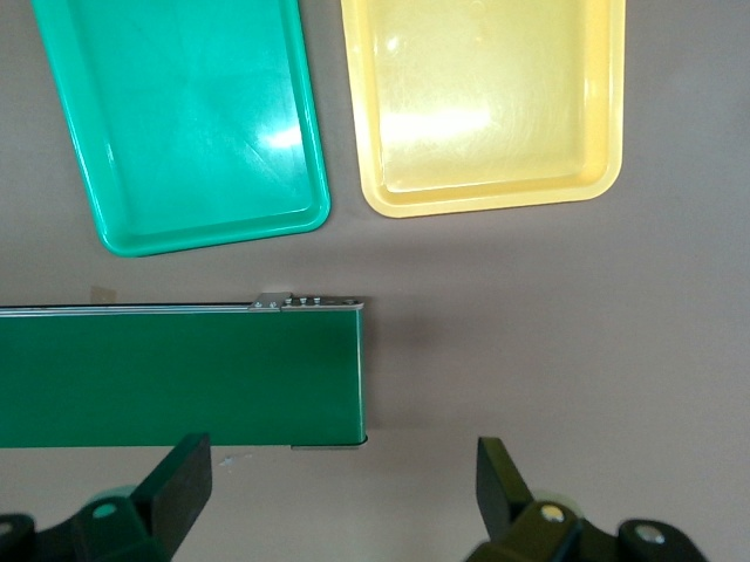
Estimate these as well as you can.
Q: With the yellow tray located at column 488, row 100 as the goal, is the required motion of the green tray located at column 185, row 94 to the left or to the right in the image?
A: right
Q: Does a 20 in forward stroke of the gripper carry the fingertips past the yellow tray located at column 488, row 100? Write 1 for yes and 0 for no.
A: 1
